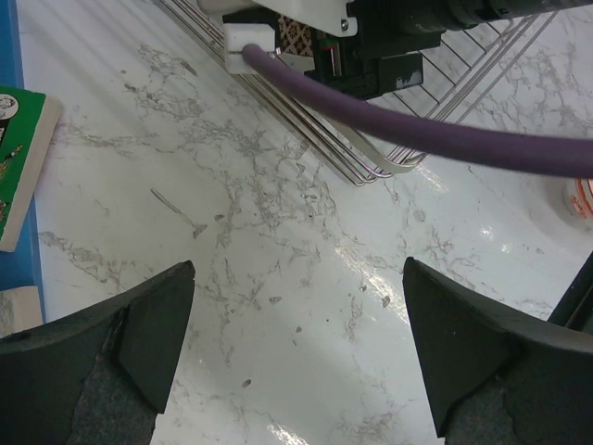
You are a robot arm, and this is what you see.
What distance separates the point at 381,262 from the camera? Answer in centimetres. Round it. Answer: That's 35 centimetres.
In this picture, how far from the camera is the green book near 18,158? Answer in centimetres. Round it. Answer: Roughly 28 centimetres from the viewpoint.
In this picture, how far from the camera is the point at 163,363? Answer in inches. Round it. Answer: Roughly 5 inches.
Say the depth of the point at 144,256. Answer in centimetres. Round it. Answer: Roughly 31 centimetres.
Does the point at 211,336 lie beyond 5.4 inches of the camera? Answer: Yes.
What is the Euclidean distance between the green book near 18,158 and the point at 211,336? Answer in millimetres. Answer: About 209 millimetres apart.
